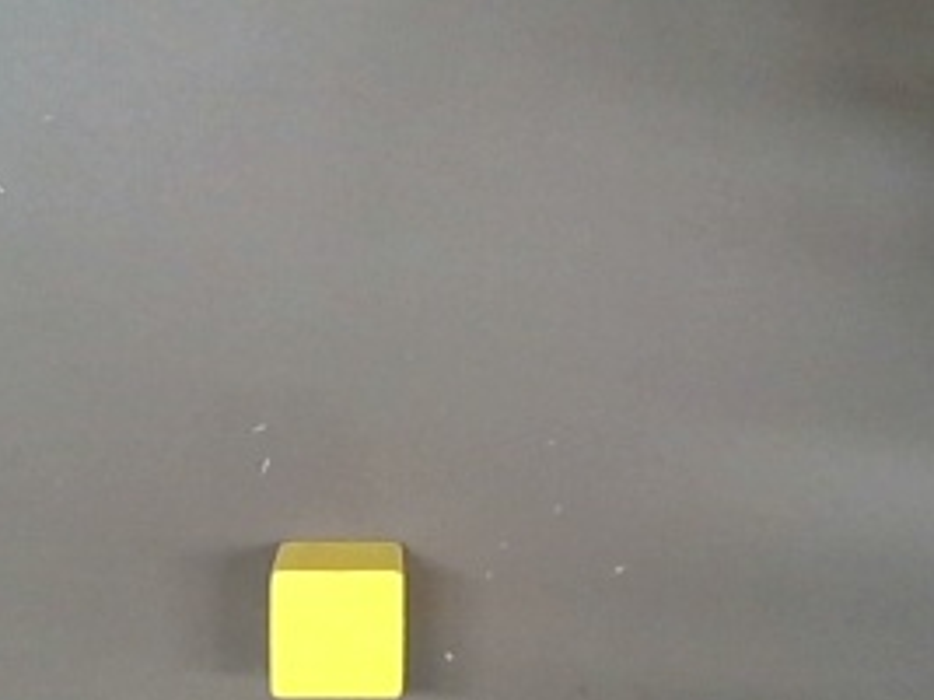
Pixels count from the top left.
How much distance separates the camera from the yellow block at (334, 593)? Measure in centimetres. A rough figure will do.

50 centimetres.

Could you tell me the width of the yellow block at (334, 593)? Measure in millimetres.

49 millimetres.

